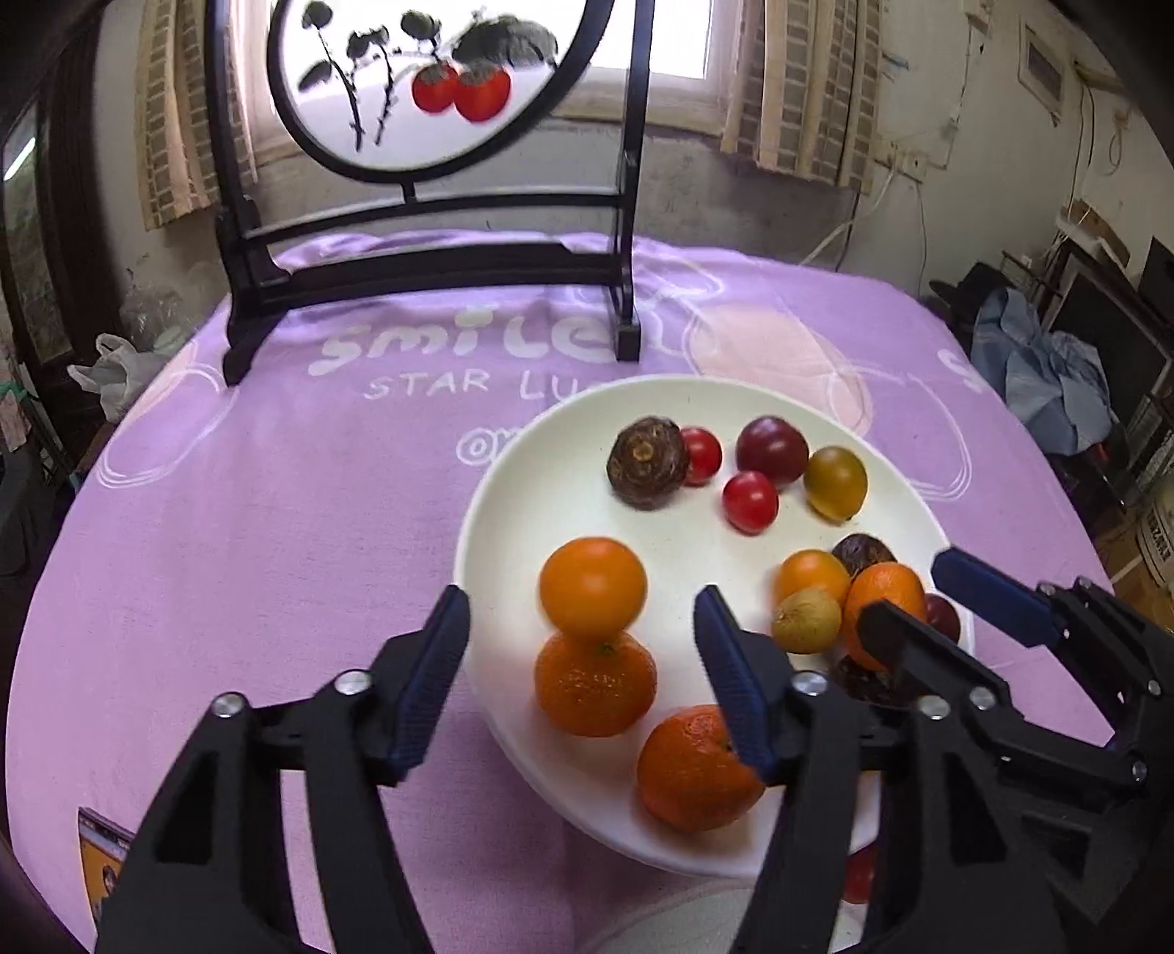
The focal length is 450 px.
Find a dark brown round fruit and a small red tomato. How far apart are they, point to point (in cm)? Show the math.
Dark brown round fruit: pixel (650, 455), depth: about 21.0 cm
Small red tomato: pixel (748, 494), depth: about 21.0 cm
Difference in the image plane: about 5.2 cm
Depth difference = 21.0 - 21.0 = 0.0 cm
Straight-line distance = sqrt(difference in the image plane^2 + depth difference^2) = sqrt(5.2^2 + 0.0^2) = 5.2 cm
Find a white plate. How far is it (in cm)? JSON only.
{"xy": [544, 494], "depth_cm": 21.3}
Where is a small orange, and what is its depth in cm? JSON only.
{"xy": [695, 783], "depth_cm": 11.2}
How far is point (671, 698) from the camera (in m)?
0.165
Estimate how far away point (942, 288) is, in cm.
82.4
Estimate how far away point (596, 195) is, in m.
0.289
